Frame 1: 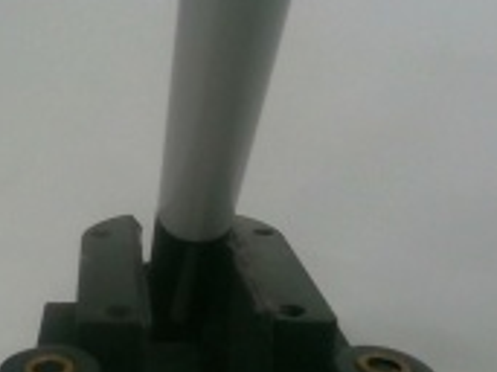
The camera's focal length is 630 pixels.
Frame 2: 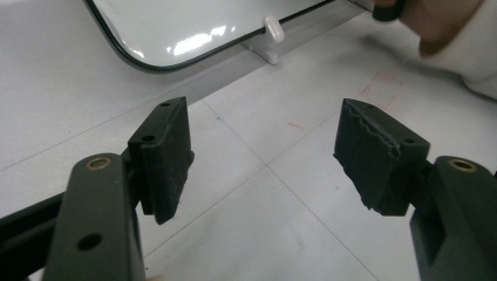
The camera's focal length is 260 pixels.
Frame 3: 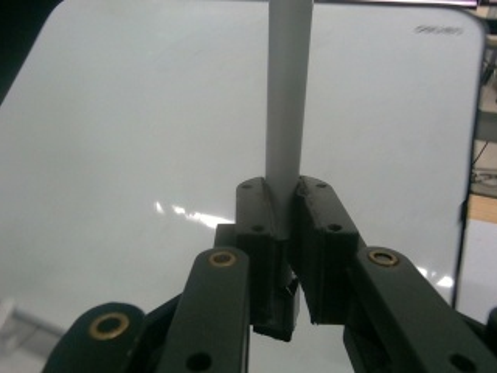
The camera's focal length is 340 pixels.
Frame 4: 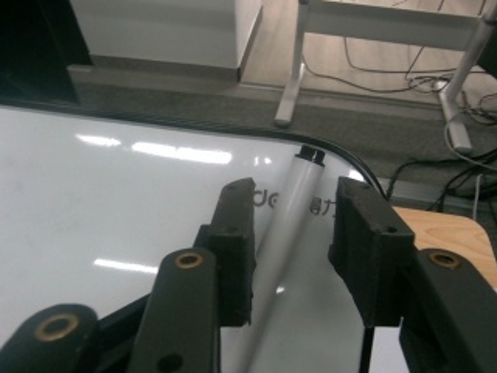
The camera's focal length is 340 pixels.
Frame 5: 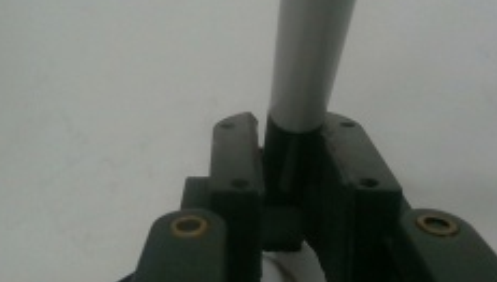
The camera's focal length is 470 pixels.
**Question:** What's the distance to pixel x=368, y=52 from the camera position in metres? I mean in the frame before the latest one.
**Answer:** I'd estimate 1.784 m.

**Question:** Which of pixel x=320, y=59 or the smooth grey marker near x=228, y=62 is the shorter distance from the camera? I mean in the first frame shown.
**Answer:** Closer: the smooth grey marker near x=228, y=62

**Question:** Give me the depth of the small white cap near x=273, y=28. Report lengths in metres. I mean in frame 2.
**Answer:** Somewhere near 0.202 m.

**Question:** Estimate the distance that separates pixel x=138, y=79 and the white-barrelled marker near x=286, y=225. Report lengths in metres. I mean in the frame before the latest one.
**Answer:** Around 1.673 m.

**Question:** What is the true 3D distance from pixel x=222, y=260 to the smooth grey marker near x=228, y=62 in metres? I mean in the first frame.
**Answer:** ~0.034 m

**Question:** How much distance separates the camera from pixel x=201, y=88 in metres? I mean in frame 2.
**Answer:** Roughly 0.202 m from the viewpoint.

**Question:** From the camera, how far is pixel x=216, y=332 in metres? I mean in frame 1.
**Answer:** Maybe 0.094 m.

